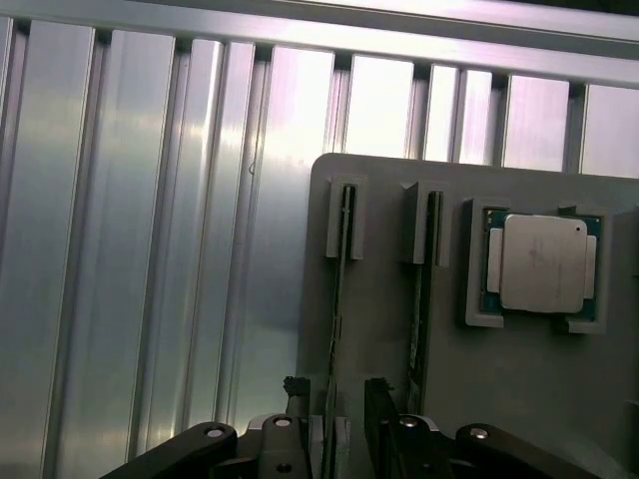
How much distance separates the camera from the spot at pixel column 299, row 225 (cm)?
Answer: 19.0 cm
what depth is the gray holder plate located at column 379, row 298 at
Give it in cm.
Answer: 18.4 cm
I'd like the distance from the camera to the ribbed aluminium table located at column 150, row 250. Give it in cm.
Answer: 18.9 cm
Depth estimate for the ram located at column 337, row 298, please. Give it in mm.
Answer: 170 mm
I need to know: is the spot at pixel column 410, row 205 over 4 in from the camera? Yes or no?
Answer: yes
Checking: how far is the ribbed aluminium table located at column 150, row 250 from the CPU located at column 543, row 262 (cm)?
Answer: 18.2 cm
